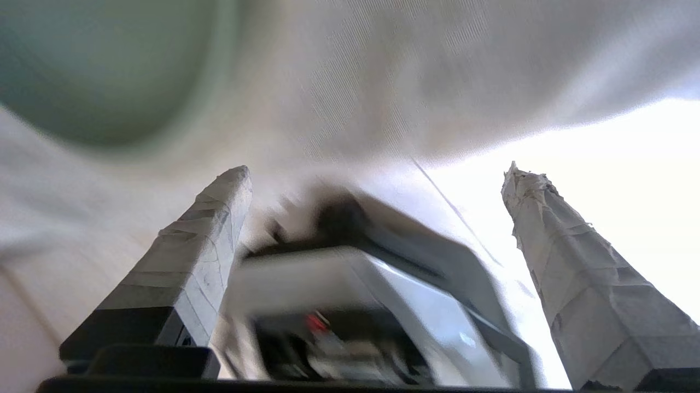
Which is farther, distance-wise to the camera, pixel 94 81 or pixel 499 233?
pixel 499 233

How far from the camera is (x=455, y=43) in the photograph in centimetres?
13.7

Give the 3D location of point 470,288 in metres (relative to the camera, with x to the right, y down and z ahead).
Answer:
(0.170, 0.133, 0.503)

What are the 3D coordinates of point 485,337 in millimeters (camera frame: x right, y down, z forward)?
(180, 190, 470)

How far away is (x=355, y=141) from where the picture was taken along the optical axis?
0.170 meters

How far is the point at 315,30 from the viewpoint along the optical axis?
0.143 metres

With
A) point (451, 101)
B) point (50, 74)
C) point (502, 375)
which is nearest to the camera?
point (451, 101)

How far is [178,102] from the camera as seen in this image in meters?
0.170

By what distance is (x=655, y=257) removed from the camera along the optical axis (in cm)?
57.5

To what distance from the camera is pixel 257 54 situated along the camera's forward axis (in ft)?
0.477

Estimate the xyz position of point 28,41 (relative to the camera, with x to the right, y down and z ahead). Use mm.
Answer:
(-170, -82, 183)

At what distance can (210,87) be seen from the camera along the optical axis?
6.28 inches

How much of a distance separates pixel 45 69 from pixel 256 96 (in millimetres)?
130

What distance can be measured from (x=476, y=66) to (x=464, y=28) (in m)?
0.016

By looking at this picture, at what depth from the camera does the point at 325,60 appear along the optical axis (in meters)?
0.150

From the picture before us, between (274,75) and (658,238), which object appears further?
(658,238)

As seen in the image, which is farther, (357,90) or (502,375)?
(502,375)

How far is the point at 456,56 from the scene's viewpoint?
0.139 m

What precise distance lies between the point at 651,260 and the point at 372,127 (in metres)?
0.655

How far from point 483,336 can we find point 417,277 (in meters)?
0.126

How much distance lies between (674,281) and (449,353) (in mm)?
422

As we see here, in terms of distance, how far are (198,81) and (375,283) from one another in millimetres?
343

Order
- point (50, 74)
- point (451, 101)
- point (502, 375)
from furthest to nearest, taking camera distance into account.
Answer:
1. point (502, 375)
2. point (50, 74)
3. point (451, 101)
